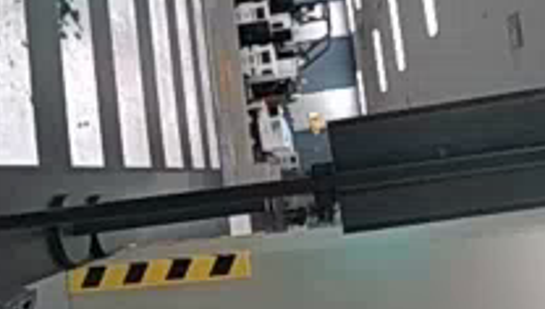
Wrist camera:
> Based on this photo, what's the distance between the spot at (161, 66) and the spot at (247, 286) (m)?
The distance is about 2.51 m.
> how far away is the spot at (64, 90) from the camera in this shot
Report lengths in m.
That's 2.59 m.
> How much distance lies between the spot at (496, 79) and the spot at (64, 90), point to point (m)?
Roughly 3.20 m.
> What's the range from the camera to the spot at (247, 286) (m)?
The depth is 2.37 m.
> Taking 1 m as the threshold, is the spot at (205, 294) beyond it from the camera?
yes
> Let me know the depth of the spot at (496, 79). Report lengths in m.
About 4.36 m from the camera.
